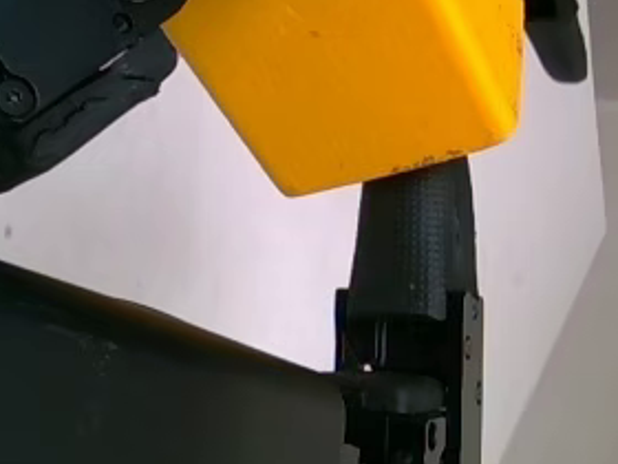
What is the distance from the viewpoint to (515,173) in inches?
28.76

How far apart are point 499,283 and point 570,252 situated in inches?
8.04

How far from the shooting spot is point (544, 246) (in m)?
0.822

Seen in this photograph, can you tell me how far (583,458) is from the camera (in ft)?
3.448

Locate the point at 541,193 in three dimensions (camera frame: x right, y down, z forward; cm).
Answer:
(21.2, -3.6, 80.2)

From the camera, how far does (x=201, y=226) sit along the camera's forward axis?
1.300 ft

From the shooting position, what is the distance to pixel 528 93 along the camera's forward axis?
736 millimetres

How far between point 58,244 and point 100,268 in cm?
2.6

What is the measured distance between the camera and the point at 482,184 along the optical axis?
674 millimetres

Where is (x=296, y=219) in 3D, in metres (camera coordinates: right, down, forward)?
(-0.007, -0.007, 0.462)

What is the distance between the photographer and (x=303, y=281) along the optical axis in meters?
0.476

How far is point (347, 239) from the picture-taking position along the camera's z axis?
511mm

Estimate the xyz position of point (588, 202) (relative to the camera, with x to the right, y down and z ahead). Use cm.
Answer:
(29.7, -3.3, 93.8)

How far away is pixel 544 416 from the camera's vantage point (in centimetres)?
104.9
